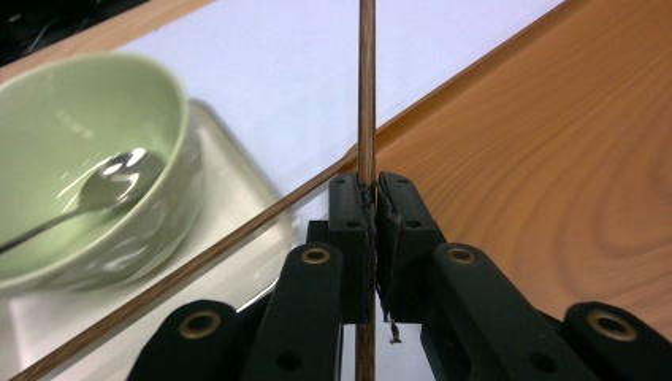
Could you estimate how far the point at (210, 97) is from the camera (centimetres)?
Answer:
approximately 25.0 cm
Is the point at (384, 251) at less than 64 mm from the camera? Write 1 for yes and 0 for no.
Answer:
0
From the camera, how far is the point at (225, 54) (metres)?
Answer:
approximately 0.275 m
